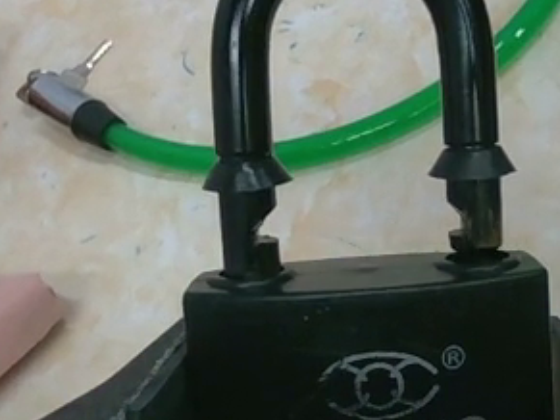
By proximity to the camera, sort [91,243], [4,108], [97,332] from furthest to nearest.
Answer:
[4,108], [91,243], [97,332]

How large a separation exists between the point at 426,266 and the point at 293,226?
0.727 ft

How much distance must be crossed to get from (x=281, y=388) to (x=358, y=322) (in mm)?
14

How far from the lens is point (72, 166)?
1.389 ft

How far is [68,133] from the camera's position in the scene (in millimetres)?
439

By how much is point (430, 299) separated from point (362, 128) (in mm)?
240

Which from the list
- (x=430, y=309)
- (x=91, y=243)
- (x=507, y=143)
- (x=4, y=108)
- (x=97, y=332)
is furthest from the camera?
(x=4, y=108)

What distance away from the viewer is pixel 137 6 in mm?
478

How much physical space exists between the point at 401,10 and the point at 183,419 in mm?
311

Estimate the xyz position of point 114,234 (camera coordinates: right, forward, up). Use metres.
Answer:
(-0.073, 0.386, -0.011)

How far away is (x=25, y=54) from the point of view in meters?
0.495

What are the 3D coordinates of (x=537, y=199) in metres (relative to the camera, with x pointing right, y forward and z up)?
(0.097, 0.304, 0.004)

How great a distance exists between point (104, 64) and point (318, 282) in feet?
1.187

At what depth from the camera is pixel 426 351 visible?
0.369 feet

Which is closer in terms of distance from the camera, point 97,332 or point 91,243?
point 97,332

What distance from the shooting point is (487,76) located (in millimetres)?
118

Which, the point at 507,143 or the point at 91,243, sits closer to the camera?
the point at 507,143

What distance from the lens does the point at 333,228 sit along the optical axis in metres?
0.337

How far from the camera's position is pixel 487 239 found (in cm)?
12.1

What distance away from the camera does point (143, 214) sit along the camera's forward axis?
1.264ft

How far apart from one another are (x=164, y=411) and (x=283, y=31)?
0.330 metres

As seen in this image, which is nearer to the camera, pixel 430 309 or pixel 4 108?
pixel 430 309

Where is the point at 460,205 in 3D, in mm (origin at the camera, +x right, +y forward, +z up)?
(27, 121, 1)
